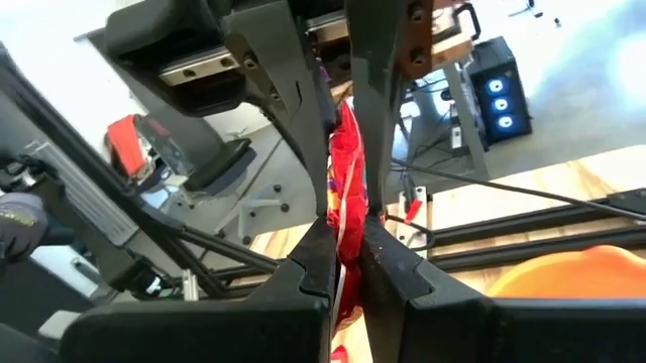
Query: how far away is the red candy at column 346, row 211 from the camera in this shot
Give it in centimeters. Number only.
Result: 9.4
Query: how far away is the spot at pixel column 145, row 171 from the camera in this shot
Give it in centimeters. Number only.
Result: 350.8
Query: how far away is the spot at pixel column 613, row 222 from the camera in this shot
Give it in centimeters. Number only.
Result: 40.6
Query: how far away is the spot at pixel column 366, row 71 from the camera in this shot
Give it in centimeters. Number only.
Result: 11.3
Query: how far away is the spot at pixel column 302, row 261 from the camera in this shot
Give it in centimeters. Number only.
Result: 7.3
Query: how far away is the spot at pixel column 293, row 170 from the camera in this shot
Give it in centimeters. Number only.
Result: 321.9
